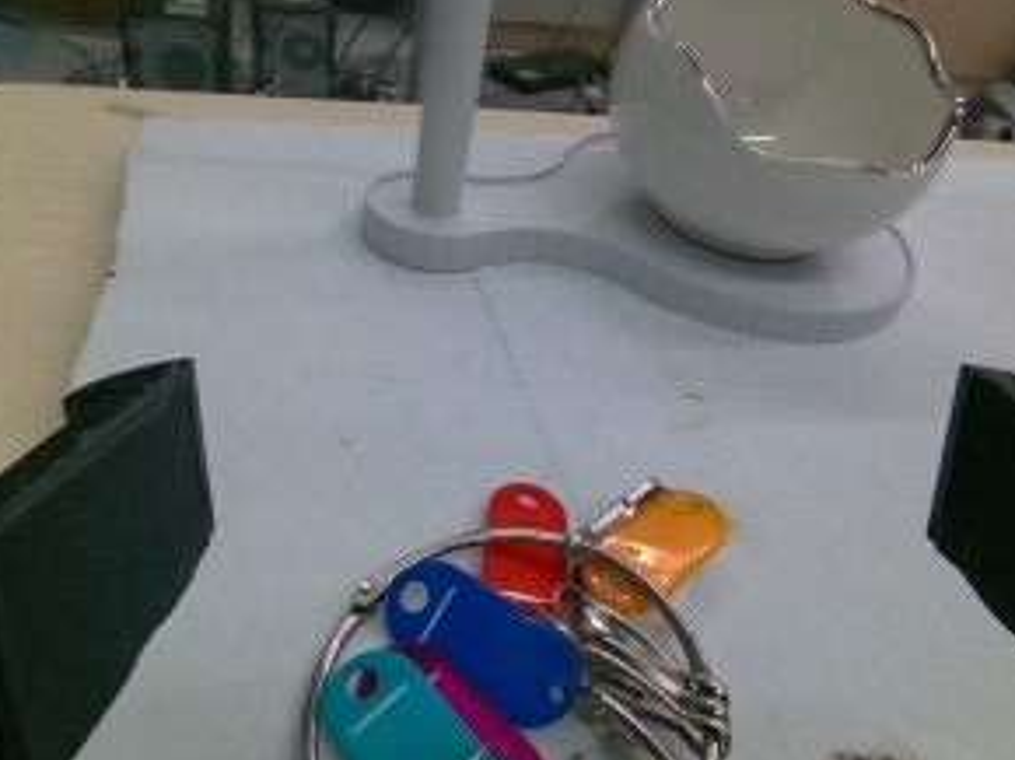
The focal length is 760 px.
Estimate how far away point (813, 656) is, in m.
0.193
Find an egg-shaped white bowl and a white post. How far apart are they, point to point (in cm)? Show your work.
Egg-shaped white bowl: pixel (785, 103), depth ≈ 35.7 cm
White post: pixel (460, 5), depth ≈ 25.7 cm
Difference across the image ≈ 14.9 cm
Depth difference = 35.7 − 25.7 = 10.0 cm
Straight-line distance = √(difference across the image² + depth difference²) = √(14.9² + 10.0²) = 17.9 cm
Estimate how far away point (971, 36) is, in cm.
279.6
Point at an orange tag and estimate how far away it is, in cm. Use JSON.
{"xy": [670, 534], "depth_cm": 20.0}
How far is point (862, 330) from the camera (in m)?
0.313
